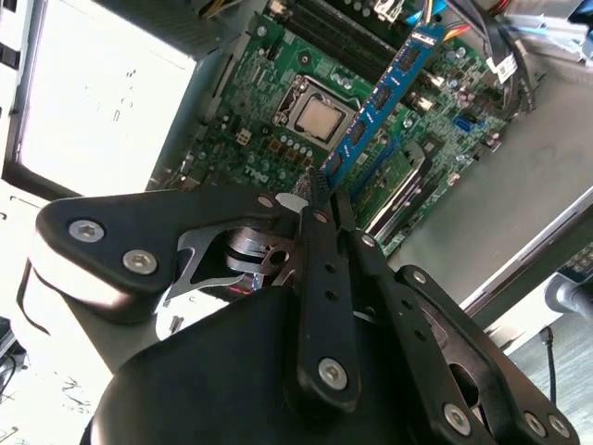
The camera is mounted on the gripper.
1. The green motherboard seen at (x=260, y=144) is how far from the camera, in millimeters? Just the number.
364
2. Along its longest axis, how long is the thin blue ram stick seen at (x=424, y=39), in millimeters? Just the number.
76
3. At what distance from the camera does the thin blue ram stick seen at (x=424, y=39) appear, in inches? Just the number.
5.7
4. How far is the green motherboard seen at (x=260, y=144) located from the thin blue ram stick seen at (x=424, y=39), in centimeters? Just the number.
23.6
